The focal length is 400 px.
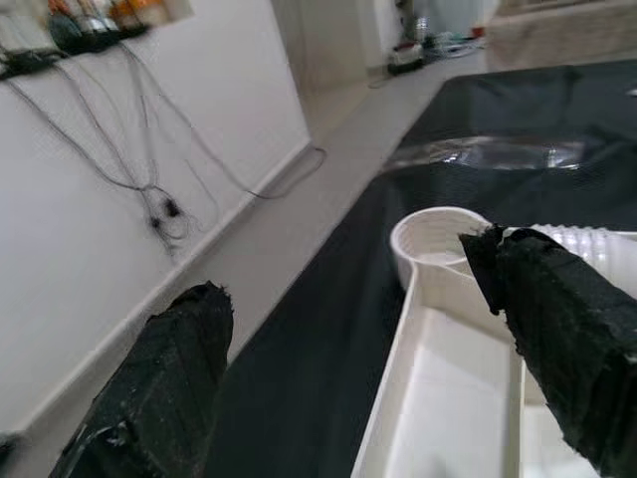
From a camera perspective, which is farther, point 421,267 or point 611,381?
point 421,267

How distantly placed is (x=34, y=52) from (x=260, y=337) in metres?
1.22

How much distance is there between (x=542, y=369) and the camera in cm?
8.0

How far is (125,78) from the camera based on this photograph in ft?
4.02

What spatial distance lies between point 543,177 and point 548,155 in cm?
4.3

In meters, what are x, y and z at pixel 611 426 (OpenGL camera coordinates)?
(0.046, -0.030, -0.063)

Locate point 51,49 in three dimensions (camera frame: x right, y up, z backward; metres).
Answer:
(-0.729, 0.507, -1.094)

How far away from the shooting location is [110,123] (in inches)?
47.56

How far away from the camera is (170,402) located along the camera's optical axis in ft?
0.22

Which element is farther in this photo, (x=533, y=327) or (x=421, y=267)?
(x=421, y=267)

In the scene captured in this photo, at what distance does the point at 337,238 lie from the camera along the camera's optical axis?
1.062 ft

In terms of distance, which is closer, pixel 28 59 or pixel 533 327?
pixel 533 327

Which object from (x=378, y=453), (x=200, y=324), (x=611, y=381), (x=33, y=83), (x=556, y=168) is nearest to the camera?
(x=611, y=381)

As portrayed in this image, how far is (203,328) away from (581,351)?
7.1 cm

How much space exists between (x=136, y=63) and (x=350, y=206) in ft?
3.89

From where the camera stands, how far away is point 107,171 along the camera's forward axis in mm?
1222

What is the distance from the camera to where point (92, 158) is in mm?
1178

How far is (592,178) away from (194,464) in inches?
13.78

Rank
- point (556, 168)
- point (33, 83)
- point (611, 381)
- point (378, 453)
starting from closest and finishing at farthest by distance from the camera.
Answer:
point (611, 381), point (378, 453), point (556, 168), point (33, 83)

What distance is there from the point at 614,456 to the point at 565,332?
20 millimetres

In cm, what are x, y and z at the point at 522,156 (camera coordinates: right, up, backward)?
(18.7, 7.2, -36.8)

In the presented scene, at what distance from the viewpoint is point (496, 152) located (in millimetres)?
384

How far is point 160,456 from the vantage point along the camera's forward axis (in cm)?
6.4
